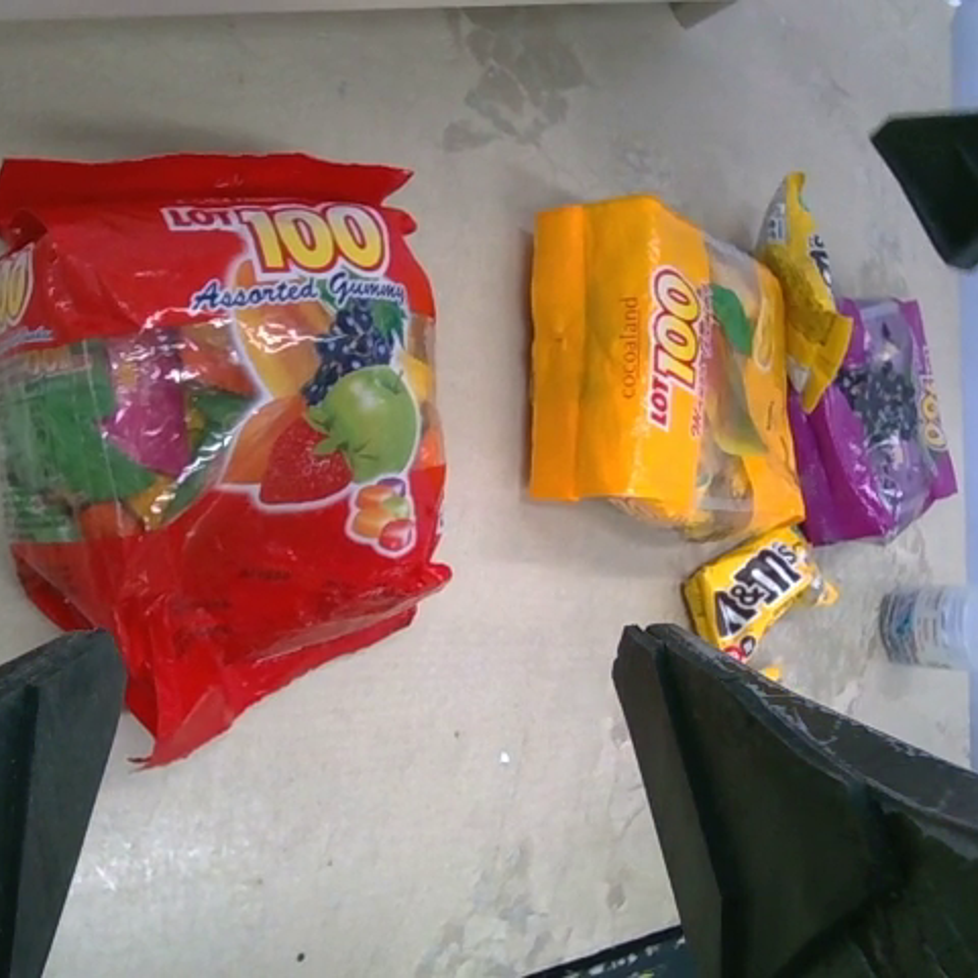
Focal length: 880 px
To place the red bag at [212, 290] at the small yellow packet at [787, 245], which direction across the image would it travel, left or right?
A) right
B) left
A
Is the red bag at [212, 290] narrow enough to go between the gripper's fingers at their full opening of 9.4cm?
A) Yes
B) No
B
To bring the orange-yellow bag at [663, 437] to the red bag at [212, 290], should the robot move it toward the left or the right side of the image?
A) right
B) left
B
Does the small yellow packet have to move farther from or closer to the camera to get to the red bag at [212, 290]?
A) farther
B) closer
B
